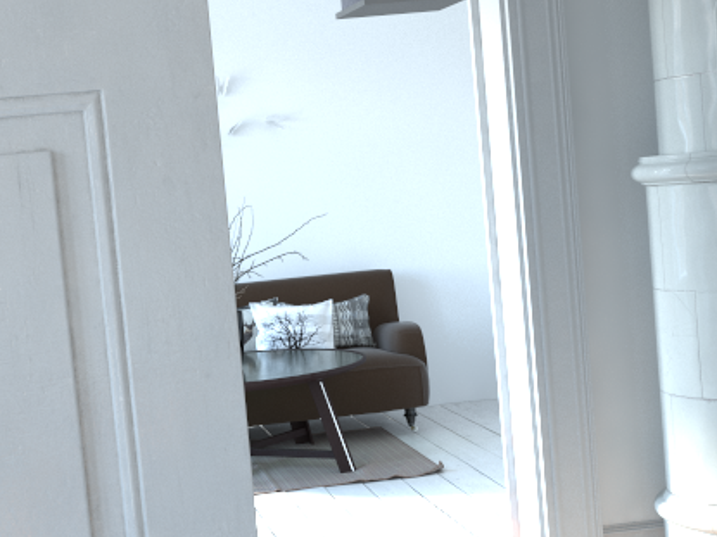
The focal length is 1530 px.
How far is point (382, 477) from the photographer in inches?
275

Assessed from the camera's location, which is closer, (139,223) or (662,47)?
(139,223)

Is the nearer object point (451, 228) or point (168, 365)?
point (168, 365)

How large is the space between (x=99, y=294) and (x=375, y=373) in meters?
6.40

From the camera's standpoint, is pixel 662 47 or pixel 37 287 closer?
pixel 37 287

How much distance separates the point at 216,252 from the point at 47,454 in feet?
0.91

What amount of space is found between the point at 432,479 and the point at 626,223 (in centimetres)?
223

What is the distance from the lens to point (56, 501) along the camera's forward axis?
1.57 meters

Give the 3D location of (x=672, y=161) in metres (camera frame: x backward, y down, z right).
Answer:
(-4.59, -0.31, 0.90)

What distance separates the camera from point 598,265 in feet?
16.4

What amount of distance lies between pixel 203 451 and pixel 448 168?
7437 millimetres

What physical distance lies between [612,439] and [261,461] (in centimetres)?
290

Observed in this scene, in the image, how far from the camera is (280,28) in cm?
875

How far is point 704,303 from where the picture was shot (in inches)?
180

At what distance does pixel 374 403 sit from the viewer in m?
7.94

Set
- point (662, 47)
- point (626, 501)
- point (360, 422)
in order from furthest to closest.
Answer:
point (360, 422)
point (626, 501)
point (662, 47)

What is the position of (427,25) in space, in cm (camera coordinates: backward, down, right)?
(-892, -139, 38)

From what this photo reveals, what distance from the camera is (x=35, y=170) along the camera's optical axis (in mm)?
1553

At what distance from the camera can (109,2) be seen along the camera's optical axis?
1.58m

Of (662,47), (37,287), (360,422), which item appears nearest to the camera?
(37,287)

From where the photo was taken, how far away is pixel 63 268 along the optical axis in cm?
157

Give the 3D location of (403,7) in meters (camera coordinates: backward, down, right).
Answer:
(-3.22, -0.54, 0.09)

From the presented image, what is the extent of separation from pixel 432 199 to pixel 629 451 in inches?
161
